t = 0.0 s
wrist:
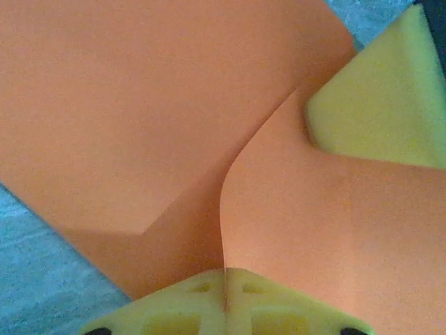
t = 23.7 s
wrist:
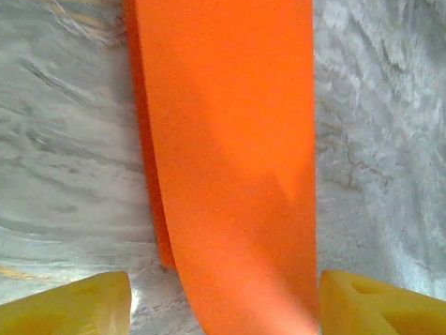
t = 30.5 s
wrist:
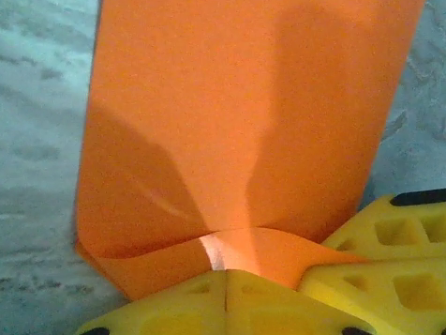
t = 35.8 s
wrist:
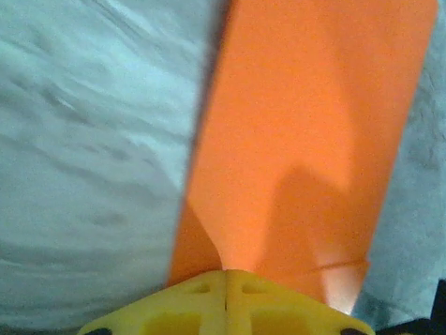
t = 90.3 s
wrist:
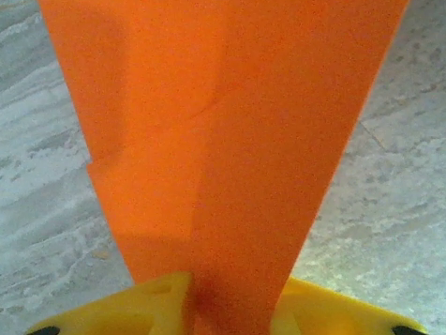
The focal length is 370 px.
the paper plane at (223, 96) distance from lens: 9.8 cm
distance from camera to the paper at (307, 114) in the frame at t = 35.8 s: 10.1 cm
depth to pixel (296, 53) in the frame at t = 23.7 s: 16.5 cm
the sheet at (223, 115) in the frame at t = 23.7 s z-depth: 14.3 cm
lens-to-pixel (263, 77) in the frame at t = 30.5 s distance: 8.4 cm
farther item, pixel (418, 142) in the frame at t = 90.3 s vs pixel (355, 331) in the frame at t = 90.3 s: Pixel (418, 142) in the frame at t = 90.3 s
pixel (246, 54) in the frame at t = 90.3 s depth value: 9.7 cm
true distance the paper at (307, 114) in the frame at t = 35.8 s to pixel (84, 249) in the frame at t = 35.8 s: 6.6 cm
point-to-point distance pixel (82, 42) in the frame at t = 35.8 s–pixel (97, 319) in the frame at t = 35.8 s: 5.2 cm
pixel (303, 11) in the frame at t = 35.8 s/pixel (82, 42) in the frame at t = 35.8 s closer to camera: Pixel (82, 42) in the frame at t = 35.8 s
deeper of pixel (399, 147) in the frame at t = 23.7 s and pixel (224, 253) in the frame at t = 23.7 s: Pixel (399, 147) in the frame at t = 23.7 s
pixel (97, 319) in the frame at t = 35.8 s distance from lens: 7.3 cm
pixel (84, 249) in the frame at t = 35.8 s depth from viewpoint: 6.7 cm
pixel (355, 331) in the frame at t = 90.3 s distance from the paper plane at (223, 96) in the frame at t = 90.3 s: 6.2 cm
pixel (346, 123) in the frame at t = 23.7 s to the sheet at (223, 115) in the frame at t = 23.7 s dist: 10.5 cm
